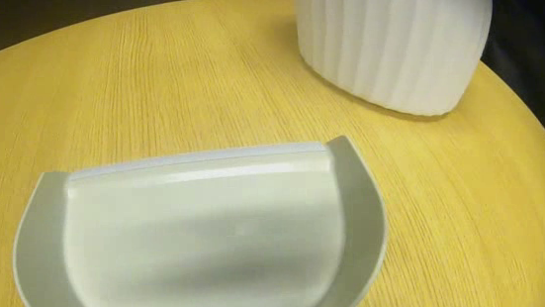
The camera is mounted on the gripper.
Q: Give me the depth of the spot at pixel [376, 239].
A) 8.5 inches
B) 6.0 inches
C) 4.3 inches
D) 3.0 inches
A: B) 6.0 inches
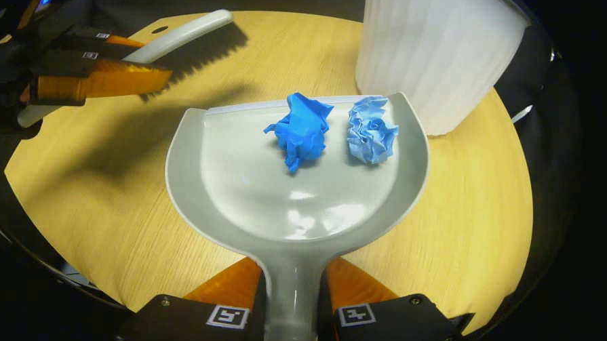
Q: Give me the depth of the grey dustpan at [271, 182].
A) 6.9 inches
B) 0.8 inches
C) 3.4 inches
D) 1.7 inches
A: A) 6.9 inches
